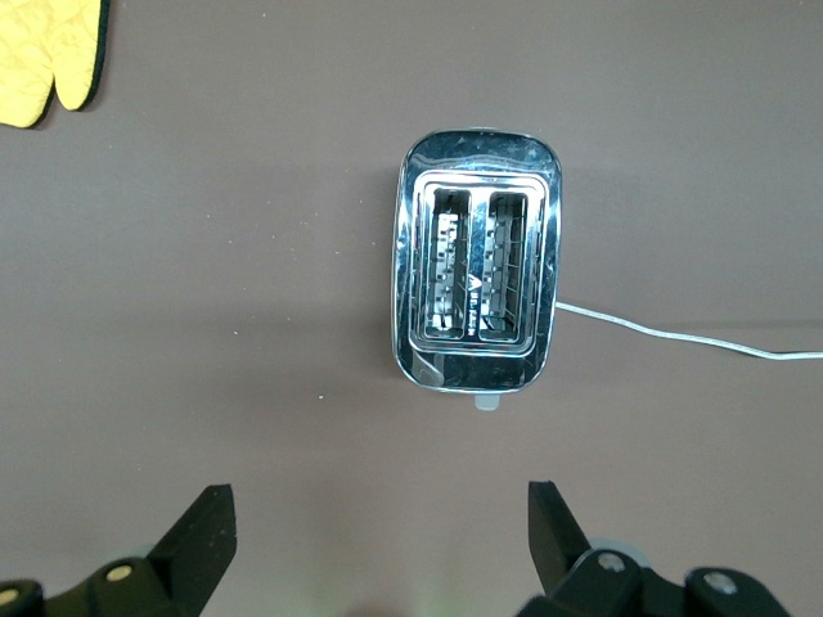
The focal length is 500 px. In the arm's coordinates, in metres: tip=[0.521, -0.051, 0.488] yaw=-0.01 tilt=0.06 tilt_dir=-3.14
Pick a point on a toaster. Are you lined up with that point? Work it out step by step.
Toaster: pixel (479, 277)
Going straight down, the gripper lands at: (419, 334)
Error right in the image ≈ 0.056 m
Error up in the image ≈ 0.055 m
Image right, in the arm's axes = (cos(yaw), sin(yaw)) = (cos(-0.01), sin(-0.01)) = (1.000, -0.010)
Image up, in the arm's axes = (-sin(yaw), cos(yaw)) = (0.010, 1.000)
Move = error right × image right + error up × image up = 0.056 × (1.000, -0.010) + 0.055 × (0.010, 1.000) = (0.057, 0.054) m
Goal = tip + move = (0.521, -0.051) + (0.057, 0.054) = (0.578, 0.003) m
Length of the move = √(0.057² + 0.054²) = 0.079 m
Lined up (within 0.02 m)? 0.079 ≥ 0.02, so no
